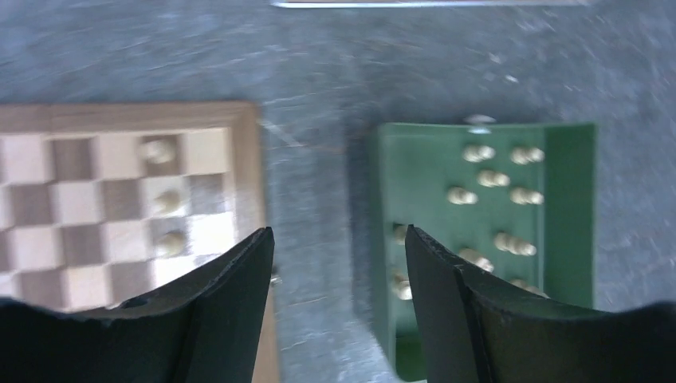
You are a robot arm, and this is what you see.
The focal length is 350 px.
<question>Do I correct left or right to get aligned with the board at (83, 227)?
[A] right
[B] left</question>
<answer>B</answer>
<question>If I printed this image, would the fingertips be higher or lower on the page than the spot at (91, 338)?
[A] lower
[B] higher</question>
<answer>B</answer>
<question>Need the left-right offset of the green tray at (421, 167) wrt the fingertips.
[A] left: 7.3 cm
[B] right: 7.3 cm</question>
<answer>B</answer>
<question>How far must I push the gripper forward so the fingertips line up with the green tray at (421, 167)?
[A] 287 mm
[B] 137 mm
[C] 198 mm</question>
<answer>B</answer>
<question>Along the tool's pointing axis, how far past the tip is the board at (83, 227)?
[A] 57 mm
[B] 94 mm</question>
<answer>A</answer>
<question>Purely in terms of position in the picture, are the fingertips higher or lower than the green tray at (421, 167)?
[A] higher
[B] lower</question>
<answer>B</answer>
